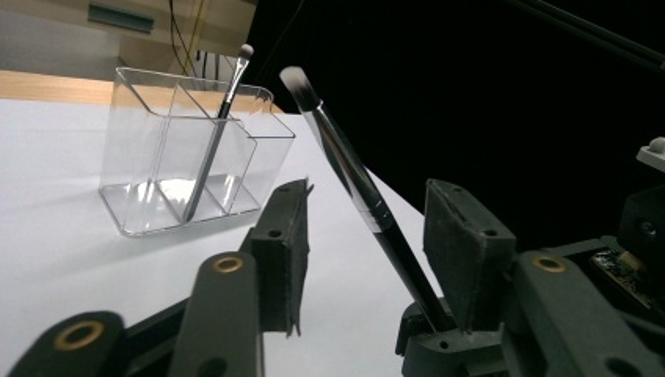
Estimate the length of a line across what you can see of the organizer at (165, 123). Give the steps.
True span ~ 13.0 cm
Edges: (106, 148), (276, 173)
Span in pixels = sqrt((276 - 106)**2 + (173 - 148)**2) = 172 px
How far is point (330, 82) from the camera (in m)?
1.280
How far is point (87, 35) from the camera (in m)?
1.856
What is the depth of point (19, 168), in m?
0.246
